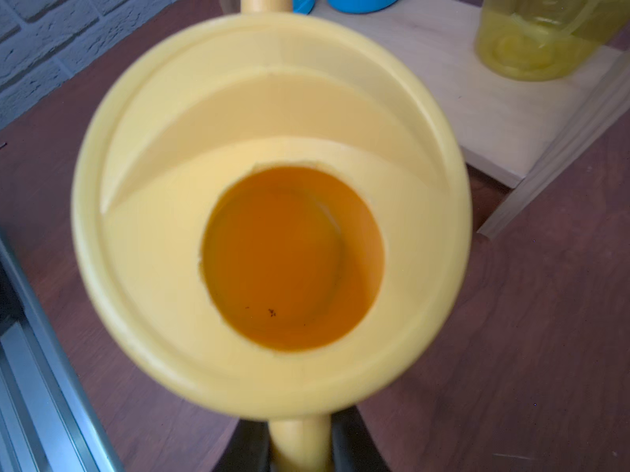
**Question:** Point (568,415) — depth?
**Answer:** 19.6 centimeters

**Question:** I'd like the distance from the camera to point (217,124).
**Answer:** 6.4 centimeters

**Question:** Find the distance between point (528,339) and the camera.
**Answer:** 21.8 centimeters

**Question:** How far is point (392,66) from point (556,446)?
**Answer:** 25.5 centimeters

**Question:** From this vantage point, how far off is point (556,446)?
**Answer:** 19.0 centimeters

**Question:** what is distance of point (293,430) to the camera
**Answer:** 6.1 centimeters

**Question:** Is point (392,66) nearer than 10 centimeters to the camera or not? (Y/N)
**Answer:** Y

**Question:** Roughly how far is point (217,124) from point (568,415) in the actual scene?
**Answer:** 28.0 centimeters

